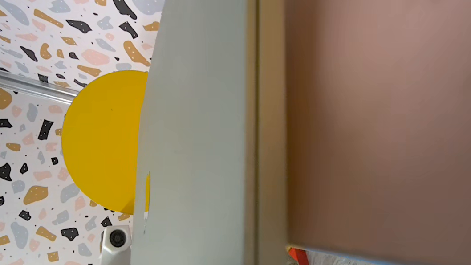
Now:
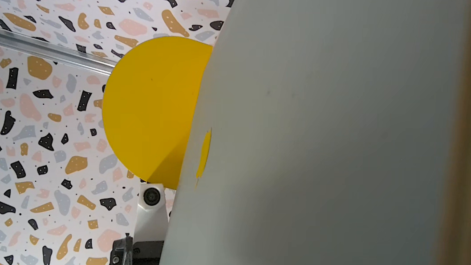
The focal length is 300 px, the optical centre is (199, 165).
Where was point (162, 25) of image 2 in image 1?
[124, 55]
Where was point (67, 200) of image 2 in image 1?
[25, 232]
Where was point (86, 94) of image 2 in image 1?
[47, 123]
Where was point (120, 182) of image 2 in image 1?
[82, 211]
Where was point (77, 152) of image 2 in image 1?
[36, 182]
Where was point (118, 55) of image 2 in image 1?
[81, 84]
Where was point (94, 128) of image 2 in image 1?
[55, 157]
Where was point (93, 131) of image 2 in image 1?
[54, 160]
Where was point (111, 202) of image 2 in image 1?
[73, 232]
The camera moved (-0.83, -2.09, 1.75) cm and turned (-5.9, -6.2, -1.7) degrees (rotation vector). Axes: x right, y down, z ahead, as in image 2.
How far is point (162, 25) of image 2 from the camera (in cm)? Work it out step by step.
In image 1: (124, 55)
Lens distortion: small, but non-square pixels can throw off triangulation
Depth by eye: about 55.8 cm
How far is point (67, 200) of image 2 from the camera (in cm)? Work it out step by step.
In image 1: (25, 232)
Lens distortion: small
With the camera's turn undone = (25, 232) rotated by (5.9, 6.2, 1.7) degrees = (67, 193)
Disparity in y = 193 - 200 = -7 px, too small to triangulate
Depth by eye: about 79.0 cm
